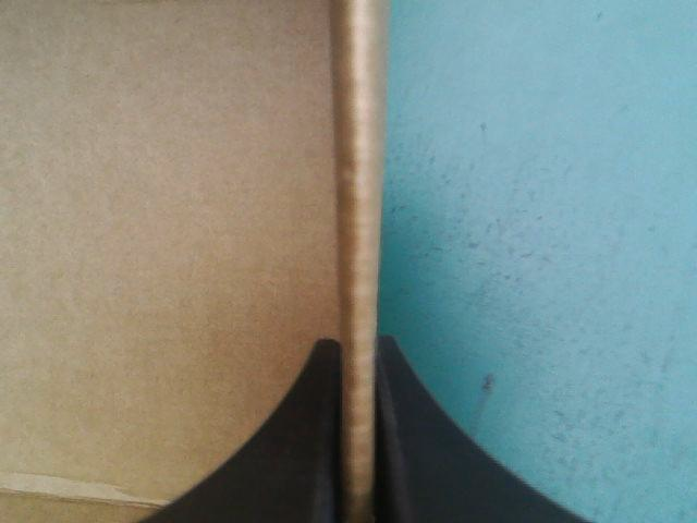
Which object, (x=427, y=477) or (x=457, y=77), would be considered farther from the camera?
(x=457, y=77)

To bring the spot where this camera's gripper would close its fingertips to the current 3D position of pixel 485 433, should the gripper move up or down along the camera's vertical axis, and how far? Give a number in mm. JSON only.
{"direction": "down", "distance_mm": 75}

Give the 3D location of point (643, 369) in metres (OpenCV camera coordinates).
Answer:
(0.155, 0.070, 0.284)

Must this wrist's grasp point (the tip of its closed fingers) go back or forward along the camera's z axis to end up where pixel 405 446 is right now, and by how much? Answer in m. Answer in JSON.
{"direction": "back", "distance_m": 0.045}

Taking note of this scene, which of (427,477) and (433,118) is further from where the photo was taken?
(433,118)

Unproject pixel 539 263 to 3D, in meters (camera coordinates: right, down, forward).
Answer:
(0.107, 0.015, 0.301)

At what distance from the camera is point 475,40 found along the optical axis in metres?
0.322

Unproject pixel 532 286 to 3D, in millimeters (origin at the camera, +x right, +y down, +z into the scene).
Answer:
(102, 28, 300)

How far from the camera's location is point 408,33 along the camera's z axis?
1.085ft

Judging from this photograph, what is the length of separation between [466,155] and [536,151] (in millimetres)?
39

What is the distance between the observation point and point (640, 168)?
0.297 metres

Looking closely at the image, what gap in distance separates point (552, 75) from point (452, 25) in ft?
0.218

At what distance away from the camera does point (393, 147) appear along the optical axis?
32.5 centimetres

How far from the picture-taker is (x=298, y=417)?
8.6cm

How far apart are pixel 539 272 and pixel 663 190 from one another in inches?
3.10

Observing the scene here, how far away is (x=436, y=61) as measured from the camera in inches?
12.82

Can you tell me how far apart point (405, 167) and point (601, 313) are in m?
0.135

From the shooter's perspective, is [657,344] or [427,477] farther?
[657,344]

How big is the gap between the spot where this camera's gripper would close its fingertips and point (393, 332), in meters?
0.191

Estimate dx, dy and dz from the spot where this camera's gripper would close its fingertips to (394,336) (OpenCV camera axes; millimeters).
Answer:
(26, 26, 188)

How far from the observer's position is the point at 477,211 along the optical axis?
0.311m

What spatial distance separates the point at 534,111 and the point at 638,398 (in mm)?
165

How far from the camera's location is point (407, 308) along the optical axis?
1.020ft

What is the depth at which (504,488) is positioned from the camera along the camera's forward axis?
67 millimetres

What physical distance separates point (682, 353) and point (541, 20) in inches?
7.85
